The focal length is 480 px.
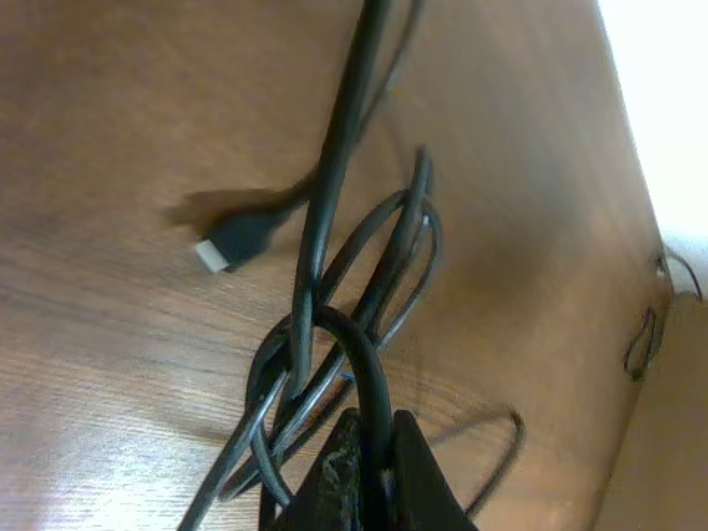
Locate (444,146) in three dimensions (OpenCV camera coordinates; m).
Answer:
(0.060, -0.077, 0.309)

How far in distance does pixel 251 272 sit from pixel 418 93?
144 millimetres

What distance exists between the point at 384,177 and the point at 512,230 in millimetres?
170

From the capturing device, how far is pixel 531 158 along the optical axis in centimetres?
39.4

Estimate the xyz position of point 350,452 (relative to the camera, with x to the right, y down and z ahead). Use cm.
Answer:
(0.0, 2.9, 7.5)

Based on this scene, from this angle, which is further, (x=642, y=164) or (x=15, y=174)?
(x=642, y=164)

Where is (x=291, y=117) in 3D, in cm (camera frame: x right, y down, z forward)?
(-2.9, -6.9, 22.5)

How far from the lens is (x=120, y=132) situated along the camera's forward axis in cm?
17.7

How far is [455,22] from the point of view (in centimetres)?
28.9

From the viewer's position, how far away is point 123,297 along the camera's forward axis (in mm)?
191

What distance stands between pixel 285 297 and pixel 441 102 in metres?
0.16

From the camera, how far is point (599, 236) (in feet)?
1.82

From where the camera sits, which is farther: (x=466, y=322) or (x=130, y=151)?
(x=466, y=322)

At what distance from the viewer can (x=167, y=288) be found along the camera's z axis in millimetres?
203

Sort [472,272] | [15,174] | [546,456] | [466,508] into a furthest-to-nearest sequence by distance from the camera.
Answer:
1. [546,456]
2. [466,508]
3. [472,272]
4. [15,174]

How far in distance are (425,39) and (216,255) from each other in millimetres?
173

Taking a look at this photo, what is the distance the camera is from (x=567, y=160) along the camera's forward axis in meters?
0.44

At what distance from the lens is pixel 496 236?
0.38 metres

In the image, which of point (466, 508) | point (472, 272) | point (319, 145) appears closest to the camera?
point (319, 145)

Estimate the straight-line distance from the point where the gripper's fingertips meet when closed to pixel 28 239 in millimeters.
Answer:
140

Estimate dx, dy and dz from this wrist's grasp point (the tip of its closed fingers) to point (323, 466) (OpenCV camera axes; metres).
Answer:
(-0.010, -0.004, -0.025)

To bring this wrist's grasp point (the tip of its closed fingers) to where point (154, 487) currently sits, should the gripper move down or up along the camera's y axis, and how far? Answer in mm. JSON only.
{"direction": "down", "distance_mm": 66}

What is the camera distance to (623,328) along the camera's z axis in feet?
2.39

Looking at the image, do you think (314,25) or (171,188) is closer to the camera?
(171,188)

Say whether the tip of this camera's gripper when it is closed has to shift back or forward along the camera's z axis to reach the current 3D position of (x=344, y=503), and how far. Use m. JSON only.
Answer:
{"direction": "back", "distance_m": 0.034}

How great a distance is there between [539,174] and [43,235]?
367 mm

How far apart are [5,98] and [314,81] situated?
0.401 ft
